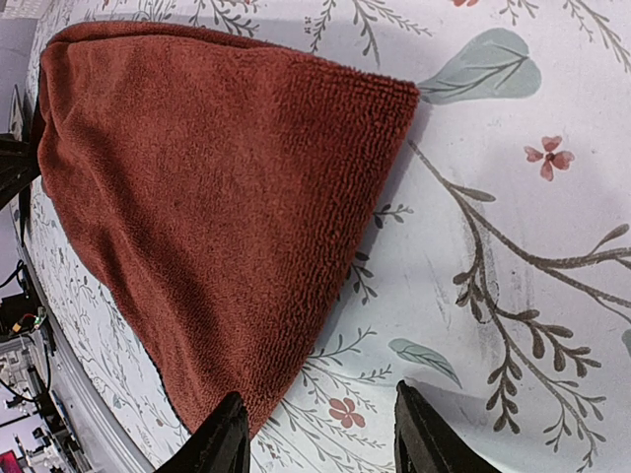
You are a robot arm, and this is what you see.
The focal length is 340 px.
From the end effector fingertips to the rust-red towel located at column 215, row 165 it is 8.6 centimeters.
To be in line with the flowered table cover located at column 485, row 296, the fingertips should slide 4.2 centimeters right.
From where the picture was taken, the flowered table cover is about 7.8 centimeters away.
